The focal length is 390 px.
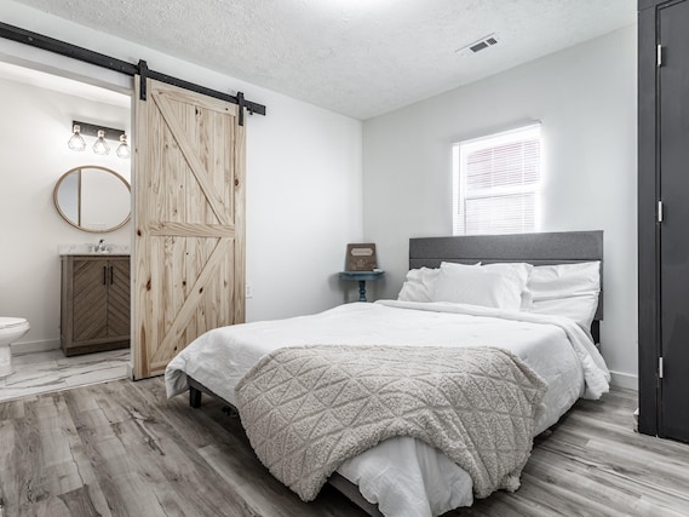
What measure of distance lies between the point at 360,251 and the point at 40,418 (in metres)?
3.15

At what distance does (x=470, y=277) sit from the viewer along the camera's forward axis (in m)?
3.15

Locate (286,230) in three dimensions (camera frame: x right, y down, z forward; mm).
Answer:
(-612, -295, 4109)

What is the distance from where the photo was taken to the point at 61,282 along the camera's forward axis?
4.18m

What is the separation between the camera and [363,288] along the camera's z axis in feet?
14.3

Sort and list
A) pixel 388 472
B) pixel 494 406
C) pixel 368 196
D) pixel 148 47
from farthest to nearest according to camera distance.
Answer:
pixel 368 196
pixel 148 47
pixel 494 406
pixel 388 472

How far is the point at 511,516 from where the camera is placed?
1443 millimetres

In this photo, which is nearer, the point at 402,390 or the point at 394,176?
the point at 402,390

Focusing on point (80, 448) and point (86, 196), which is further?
point (86, 196)

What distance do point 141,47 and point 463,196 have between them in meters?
3.10

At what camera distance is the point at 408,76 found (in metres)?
3.65

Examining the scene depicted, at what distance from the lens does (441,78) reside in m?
3.65

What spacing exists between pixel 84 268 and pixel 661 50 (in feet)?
15.8

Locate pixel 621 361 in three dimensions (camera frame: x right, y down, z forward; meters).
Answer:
(2.09, 0.77, 2.87)

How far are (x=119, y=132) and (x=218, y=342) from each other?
355cm

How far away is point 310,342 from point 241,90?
2.82 m

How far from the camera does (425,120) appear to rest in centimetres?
413

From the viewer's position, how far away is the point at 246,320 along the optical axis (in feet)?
12.5

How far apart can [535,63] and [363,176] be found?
2178mm

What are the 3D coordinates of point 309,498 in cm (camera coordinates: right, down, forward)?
(-12, 86, 139)

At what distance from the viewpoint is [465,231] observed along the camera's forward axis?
381 cm

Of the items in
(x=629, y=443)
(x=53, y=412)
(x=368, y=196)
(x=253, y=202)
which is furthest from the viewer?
(x=368, y=196)
